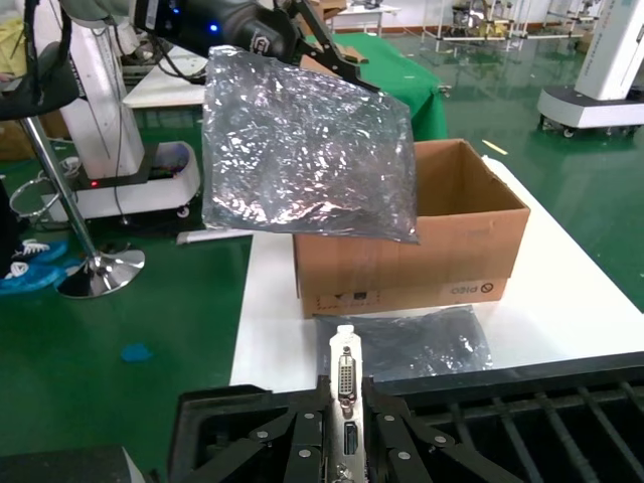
Depth-wise, point (68, 27) or point (119, 309): which comes first?
a. point (68, 27) b. point (119, 309)
-> a
Along the viewing direction, how far away is point (423, 136)?
a. 1.59 m b. 0.77 m
-> a
How far does the camera sit from point (586, 110)?
a. 3.92 m b. 2.71 m c. 8.20 m d. 5.67 m
-> b
Is point (328, 16) farther from the camera than point (388, 290), or is it the other way around?
a. point (388, 290) b. point (328, 16)
-> b
the depth at point (64, 59)?
a. 1.06 m b. 0.60 m
-> b
How long would a straight line from point (68, 27) to point (423, 136) be?
a. 2.76 m b. 1.28 m c. 5.94 m
-> b
